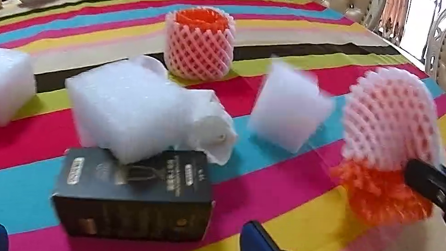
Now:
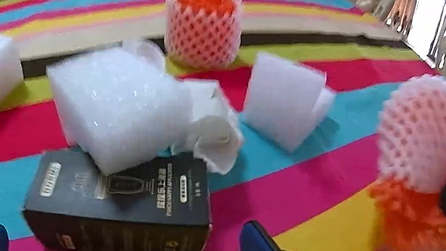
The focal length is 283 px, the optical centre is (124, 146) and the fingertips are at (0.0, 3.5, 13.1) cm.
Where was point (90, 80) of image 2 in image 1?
[107, 87]
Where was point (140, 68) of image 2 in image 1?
[148, 77]
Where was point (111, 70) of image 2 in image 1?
[125, 79]
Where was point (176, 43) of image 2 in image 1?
[175, 58]
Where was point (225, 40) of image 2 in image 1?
[219, 54]
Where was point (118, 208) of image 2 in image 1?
[135, 191]
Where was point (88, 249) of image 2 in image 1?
[106, 232]
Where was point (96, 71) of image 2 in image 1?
[111, 80]
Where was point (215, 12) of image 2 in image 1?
[210, 28]
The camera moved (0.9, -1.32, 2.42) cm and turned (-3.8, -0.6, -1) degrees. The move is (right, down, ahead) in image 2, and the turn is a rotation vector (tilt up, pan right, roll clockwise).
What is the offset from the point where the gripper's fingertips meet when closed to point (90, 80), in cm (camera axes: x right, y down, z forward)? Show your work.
Same point in image 1: (107, 87)
Lens distortion: small
Without the rotation = (107, 87) rotated by (3.8, 0.6, 1) degrees = (111, 67)
Shift in x = 111 − 90 = 21 px
Pixels from centre = 111 − 124 = -13 px
Depth = (focal length × move right − pixels from centre × move ahead) ÷ shift = (283 × 0.9 − (-13) × 2.42) ÷ 21 = (254.7 − (-31.46)) ÷ 21 = 286.16 ÷ 21 = 13.6 cm
Right of the camera = (x − centre x) × depth ÷ focal length = (90 − 124) × 13.6 ÷ 283 = -1.6 cm
Down from the camera = (y − centre y) × depth ÷ focal length = (80 − 146) × 13.6 ÷ 283 = -3.2 cm
Offset = (right, down, depth) − fingertips = (-1.6, -3.2, 13.6) − (0.0, 3.5, 13.1) = (-1.6, -6.7, 0.5) cm
If I closed now, would that point be between the fingertips? no
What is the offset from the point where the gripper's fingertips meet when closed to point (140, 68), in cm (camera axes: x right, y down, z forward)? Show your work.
Same point in image 1: (148, 77)
Lens distortion: small
Without the rotation = (148, 77) rotated by (3.8, 0.6, 1) degrees = (153, 57)
Shift in x = 153 − 140 = 13 px
Pixels from centre = 153 − 124 = 29 px
Depth = (focal length × move right − pixels from centre × move ahead) ÷ shift = (283 × 0.9 − 29 × 2.42) ÷ 13 = (254.7 − 70.18) ÷ 13 = 184.52 ÷ 13 = 14.2 cm
Right of the camera = (x − centre x) × depth ÷ focal length = (140 − 124) × 14.2 ÷ 283 = 0.8 cm
Down from the camera = (y − centre y) × depth ÷ focal length = (68 − 146) × 14.2 ÷ 283 = -3.9 cm
Offset = (right, down, depth) − fingertips = (0.8, -3.9, 14.2) − (0.0, 3.5, 13.1) = (0.8, -7.4, 1.1) cm
If I closed now, would that point be between the fingertips? no
